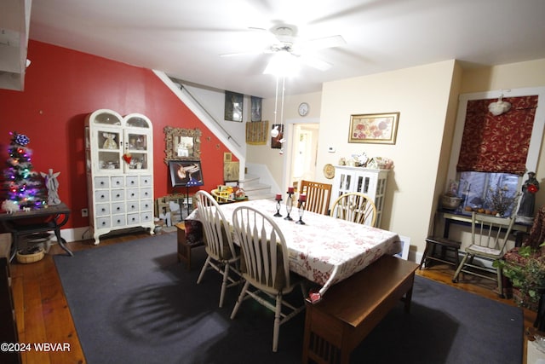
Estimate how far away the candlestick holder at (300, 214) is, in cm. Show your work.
Endpoints: (302, 201), (300, 224)
True size ≈ 20.7 cm
Apparent size = sqrt((302 - 300)^2 + (224 - 201)^2) = 23 px
Focal length ≈ 240 px
Depth = focal length * true size / apparent size = 240 * 20.7 / 23 = 216.0 cm
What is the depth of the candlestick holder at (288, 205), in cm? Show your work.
Endpoints: (288, 190), (287, 220)
True size ≈ 27.7 cm
Apparent size = sqrt((288 - 287)^2 + (220 - 190)^2) = 30 px
Depth = focal length * true size / apparent size = 240 * 27.7 / 30 = 221.6 cm
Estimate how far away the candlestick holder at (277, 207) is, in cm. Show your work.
Endpoints: (277, 198), (277, 217)
True size ≈ 18.9 cm
Apparent size = 217 - 198 = 19 px
Depth = focal length * true size / apparent size = 240 * 18.9 / 19 = 238.7 cm
